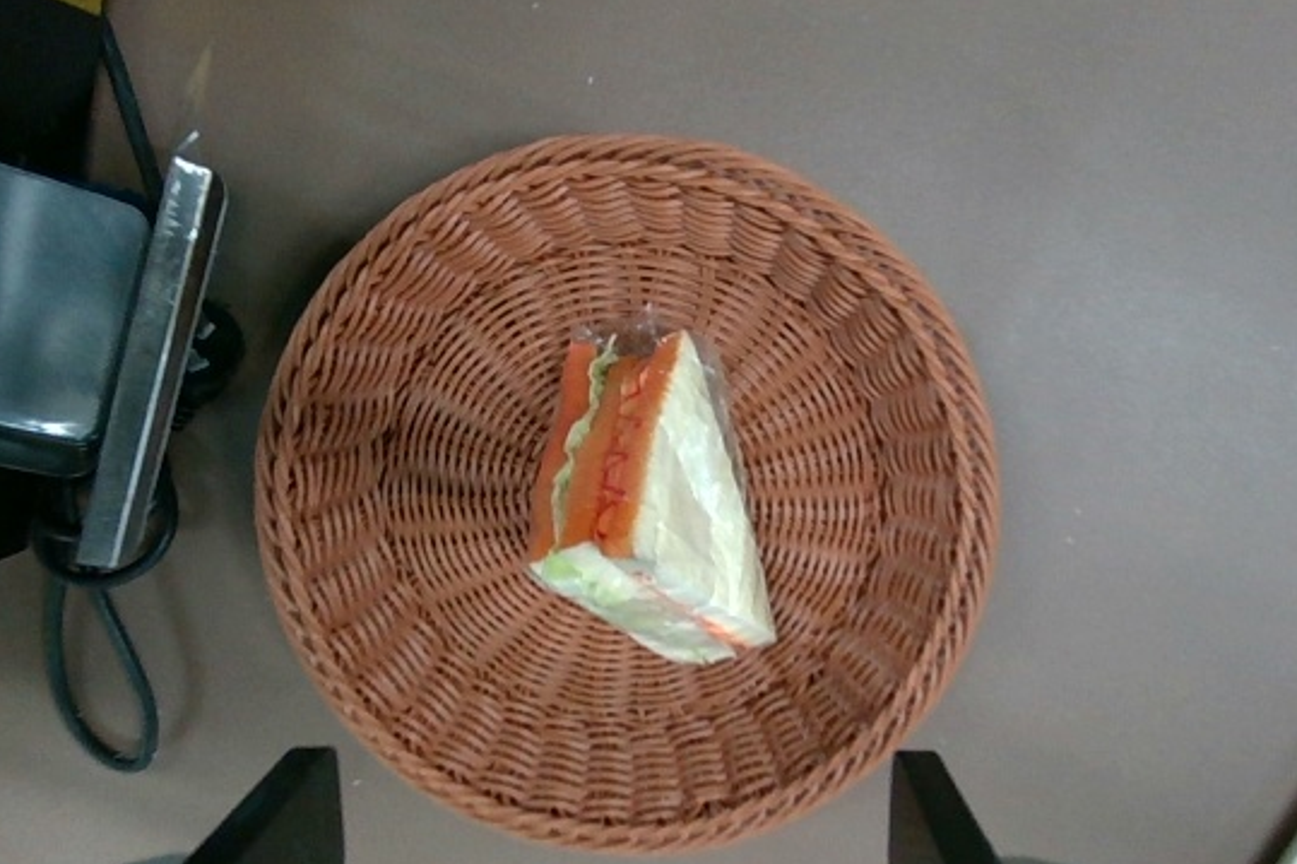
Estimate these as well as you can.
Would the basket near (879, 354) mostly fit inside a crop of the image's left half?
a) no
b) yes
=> a) no
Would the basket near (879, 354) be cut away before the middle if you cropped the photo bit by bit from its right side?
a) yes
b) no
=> a) yes
